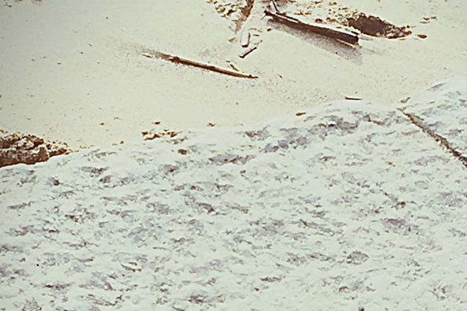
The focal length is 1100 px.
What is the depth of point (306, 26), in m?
3.762
